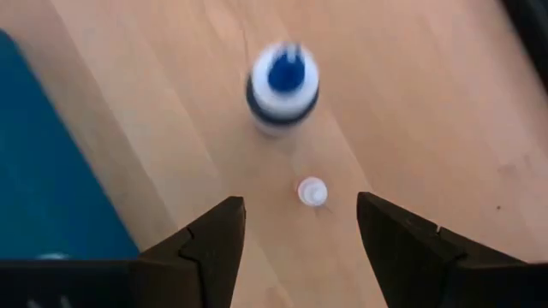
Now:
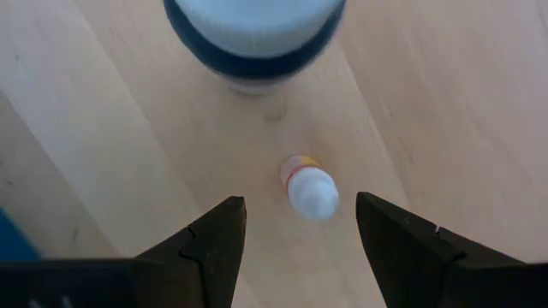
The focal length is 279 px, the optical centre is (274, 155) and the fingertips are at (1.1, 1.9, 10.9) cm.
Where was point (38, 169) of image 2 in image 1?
[142, 184]
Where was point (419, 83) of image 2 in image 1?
[381, 126]
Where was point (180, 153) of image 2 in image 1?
[228, 173]
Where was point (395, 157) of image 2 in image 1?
[369, 176]
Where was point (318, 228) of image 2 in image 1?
[323, 227]
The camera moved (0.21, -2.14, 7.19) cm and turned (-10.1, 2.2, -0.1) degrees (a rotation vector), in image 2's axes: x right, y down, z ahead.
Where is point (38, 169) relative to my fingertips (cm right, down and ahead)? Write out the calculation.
Same point in image 1: (142, 184)
Lens distortion: small
Corrected for the turn = (142, 184) rotated by (10.1, -2.2, 0.1) degrees = (129, 135)
Parallax in x = 129 - 38 = 91 px
Pixels from centre = 129 - 274 = -145 px
Depth = (focal length * move right - pixels from centre * move ahead) / parallax = (279 * 0.21 - (-145) * 7.19) / 91 = (58.59 - (-1042.55)) / 91 = 1101.14 / 91 = 12.1 cm
Right of the camera ~ -10.4 cm
Down from the camera ~ 0.6 cm
From the fingertips = (right, down, depth) - fingertips = (-10.4, 0.6, 12.1) - (1.1, 1.9, 10.9) = (-11.5, -1.3, 1.2) cm
Between the fingers? no
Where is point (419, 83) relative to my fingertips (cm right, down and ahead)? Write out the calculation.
Same point in image 1: (381, 126)
Lens distortion: small
Corrected for the turn = (381, 126) rotated by (10.1, -2.2, 0.1) degrees = (372, 76)
Parallax in x = 372 - 419 = -47 px
Pixels from centre = 372 - 274 = 98 px
Depth = (focal length * move right - pixels from centre * move ahead) / parallax = (279 * 0.21 - 98 * 7.19) / (-47) = (58.59 - 704.62) / (-47) = -646.03 / (-47) = 13.7 cm
Right of the camera = (x - centre x) * depth / focal length = (419 - 274) * 13.7 / 279 = 7.1 cm
Down from the camera = (y - centre y) * depth / focal length = (83 - 155) * 13.7 / 279 = -3.5 cm
From the fingertips = (right, down, depth) - fingertips = (7.1, -3.5, 13.7) - (1.1, 1.9, 10.9) = (6.0, -5.4, 2.8) cm
Between the fingers? no
